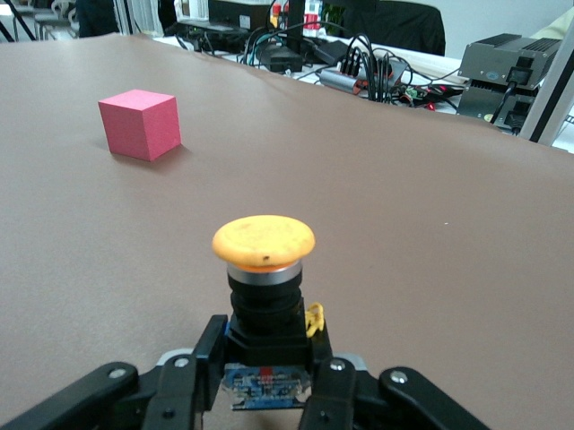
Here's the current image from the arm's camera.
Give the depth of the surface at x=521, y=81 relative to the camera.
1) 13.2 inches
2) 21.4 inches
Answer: 2
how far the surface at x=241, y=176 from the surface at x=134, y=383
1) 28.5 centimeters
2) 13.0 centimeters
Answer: 1
